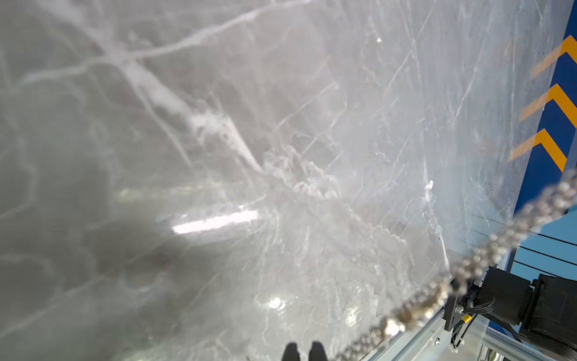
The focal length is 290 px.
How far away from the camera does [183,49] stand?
8.2 cm

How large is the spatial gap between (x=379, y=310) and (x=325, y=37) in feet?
0.597

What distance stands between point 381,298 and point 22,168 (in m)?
0.207

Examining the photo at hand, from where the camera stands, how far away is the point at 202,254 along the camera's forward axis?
0.099 meters

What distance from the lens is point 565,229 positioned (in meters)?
0.549

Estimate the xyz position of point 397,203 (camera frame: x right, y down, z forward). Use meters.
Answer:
(0.075, 0.015, 0.190)

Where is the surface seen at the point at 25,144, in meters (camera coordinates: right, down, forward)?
(-0.056, -0.007, 0.065)

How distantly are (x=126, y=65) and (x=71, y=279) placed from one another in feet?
0.172

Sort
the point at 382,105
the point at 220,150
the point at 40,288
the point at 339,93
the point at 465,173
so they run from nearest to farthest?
the point at 40,288 → the point at 220,150 → the point at 339,93 → the point at 382,105 → the point at 465,173

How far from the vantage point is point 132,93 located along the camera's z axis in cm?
7.6

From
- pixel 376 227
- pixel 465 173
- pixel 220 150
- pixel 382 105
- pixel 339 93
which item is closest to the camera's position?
pixel 220 150

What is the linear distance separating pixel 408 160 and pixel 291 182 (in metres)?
0.104

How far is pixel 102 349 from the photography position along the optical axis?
84mm

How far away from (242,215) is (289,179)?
0.98 inches

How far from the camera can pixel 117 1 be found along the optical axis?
0.071 meters

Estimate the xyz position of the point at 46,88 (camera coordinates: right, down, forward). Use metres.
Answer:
(-0.052, -0.018, 0.066)

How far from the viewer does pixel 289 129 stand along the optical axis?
11.3 cm

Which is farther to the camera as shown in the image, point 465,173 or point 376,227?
point 465,173

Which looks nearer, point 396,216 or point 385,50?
point 385,50

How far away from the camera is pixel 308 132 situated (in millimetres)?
120

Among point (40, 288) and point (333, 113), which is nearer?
point (40, 288)

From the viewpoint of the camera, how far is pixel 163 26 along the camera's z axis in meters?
0.078

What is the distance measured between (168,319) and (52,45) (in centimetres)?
7.7
